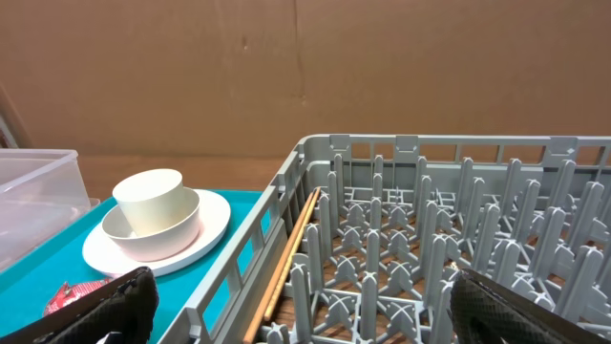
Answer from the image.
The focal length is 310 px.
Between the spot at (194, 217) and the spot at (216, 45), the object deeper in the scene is the spot at (216, 45).
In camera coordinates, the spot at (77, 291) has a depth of 31.2 centimeters.
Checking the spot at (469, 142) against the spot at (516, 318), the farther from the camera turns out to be the spot at (469, 142).
